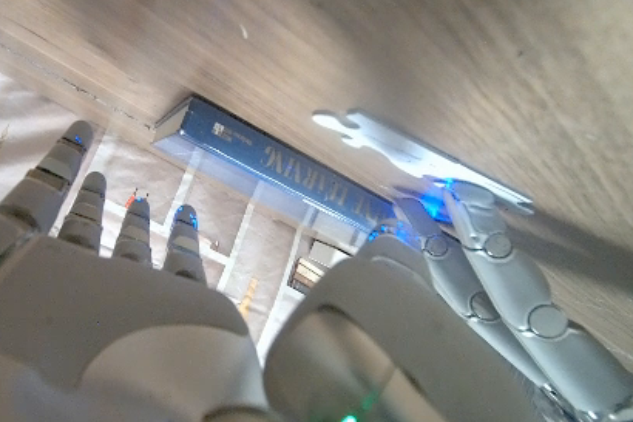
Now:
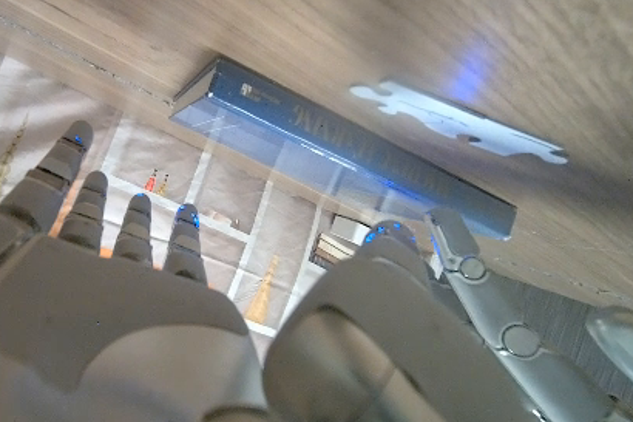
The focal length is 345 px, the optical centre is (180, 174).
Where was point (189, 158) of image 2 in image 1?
[170, 178]
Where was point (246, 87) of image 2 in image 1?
[218, 126]
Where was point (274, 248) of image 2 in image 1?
[252, 271]
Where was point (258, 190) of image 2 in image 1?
[239, 213]
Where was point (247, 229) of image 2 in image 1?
[226, 251]
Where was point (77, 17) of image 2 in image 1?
[56, 44]
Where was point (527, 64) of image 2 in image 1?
[484, 141]
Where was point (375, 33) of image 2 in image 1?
[343, 97]
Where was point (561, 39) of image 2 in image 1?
[514, 125]
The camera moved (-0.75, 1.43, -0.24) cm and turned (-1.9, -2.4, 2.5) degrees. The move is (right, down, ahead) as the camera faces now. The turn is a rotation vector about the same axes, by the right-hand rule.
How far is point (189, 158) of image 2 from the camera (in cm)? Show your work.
Same point in image 1: (170, 178)
Lens distortion: small
With the camera's turn undone = (170, 178) rotated by (1.9, 2.4, -2.5) degrees = (184, 167)
Parallax in y = 167 - 158 = 9 px, too small to triangulate
Estimated depth: about 68.8 cm
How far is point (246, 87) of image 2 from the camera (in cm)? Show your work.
Same point in image 1: (218, 126)
Lens distortion: small, but non-square pixels can throw off triangulation
Estimated depth: about 19.8 cm
